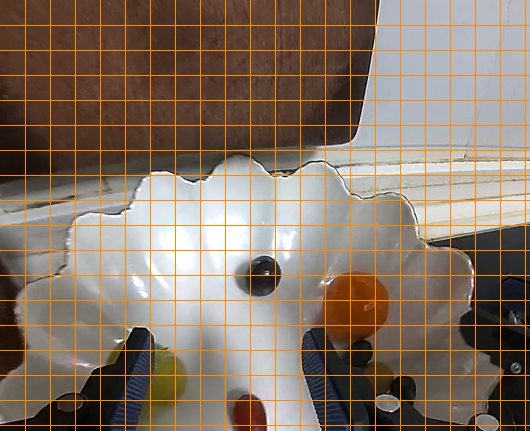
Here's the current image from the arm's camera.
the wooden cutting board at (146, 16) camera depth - 6.1 inches
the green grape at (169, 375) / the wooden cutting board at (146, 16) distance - 7.6 inches
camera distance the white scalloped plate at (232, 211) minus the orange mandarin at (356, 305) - 2.1 inches
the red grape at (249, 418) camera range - 7.0 inches
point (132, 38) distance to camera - 6.4 inches
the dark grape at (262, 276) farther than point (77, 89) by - 2.7 inches
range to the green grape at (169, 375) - 6.9 inches
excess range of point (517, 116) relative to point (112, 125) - 3.9 inches
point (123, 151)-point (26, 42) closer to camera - point (26, 42)
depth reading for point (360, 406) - 3.0 inches
